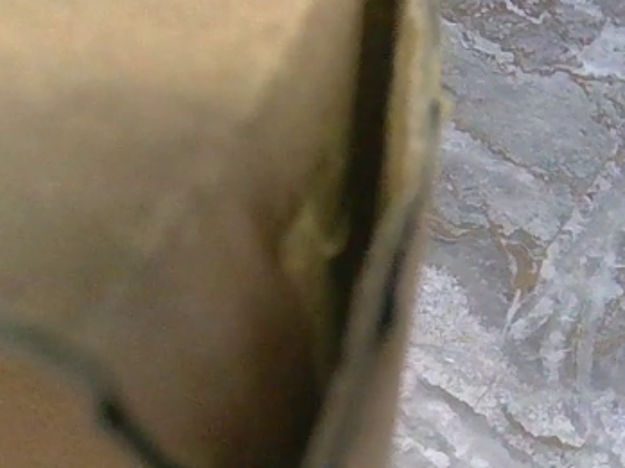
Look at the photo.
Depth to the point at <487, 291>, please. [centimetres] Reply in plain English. From the viewpoint of this photo, the point at <487, 291> is 34.0 centimetres away.
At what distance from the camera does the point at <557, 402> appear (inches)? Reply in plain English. From the lens, the point at <557, 402> is about 12.8 inches away.
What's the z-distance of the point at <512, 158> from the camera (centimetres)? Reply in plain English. Seen from the camera, the point at <512, 158> lies at a depth of 35.5 centimetres.
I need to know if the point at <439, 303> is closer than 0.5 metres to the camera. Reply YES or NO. YES
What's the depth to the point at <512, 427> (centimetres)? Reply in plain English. The range from the camera to the point at <512, 427> is 32.4 centimetres.
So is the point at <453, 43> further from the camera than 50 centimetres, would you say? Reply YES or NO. NO
